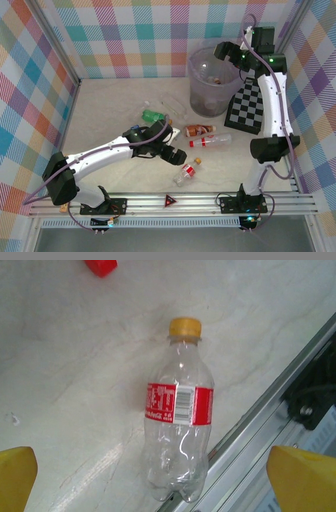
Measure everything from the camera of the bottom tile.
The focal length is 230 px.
The TCP must translate sideways to align with the yellow-capped bottle at (179, 413), by 23 mm right.
The side of the gripper that the rail at (259, 425) is on is the right.
Only counting the approach direction, the yellow-capped bottle at (179, 413) is forward of the fingertip plane by 83 mm.
